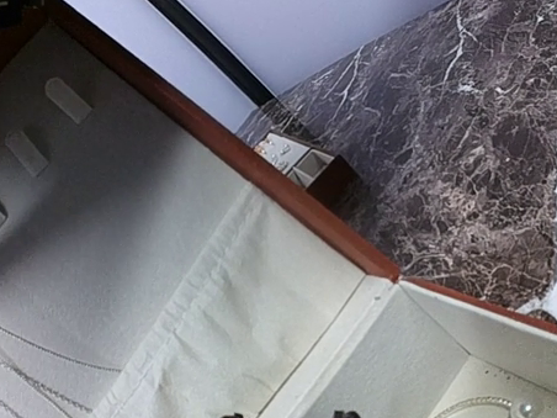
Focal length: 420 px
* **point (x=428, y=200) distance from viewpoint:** 25.1 cm.
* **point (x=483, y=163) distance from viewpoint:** 23.2 cm.
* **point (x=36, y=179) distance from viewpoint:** 13.1 cm.
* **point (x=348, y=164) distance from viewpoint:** 34.0 cm.
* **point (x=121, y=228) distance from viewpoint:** 14.1 cm.
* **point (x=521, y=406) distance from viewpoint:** 12.6 cm.
